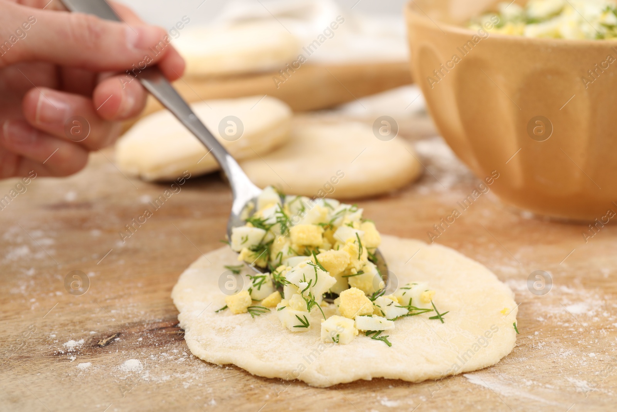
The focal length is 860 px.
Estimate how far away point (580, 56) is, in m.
0.351
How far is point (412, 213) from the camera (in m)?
0.427
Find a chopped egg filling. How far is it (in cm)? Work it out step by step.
Position in the image: (318, 270)
Edges: (233, 228), (442, 321)
Apparent size = √((442 − 233)² + (321 − 228)²) = 229 px
True size ≈ 8.8 cm
Distance = focal length × true size ÷ apparent size = 860 × 8.8 ÷ 229 = 33.0 cm
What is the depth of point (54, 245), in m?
0.394
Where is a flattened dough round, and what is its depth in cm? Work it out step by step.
Position in the image: (361, 352)
Edges: (184, 327), (515, 320)
Apparent size = √((515 − 184)² + (327 − 320)²) = 331 px
True size ≈ 12.2 cm
Distance = focal length × true size ÷ apparent size = 860 × 12.2 ÷ 331 = 31.7 cm
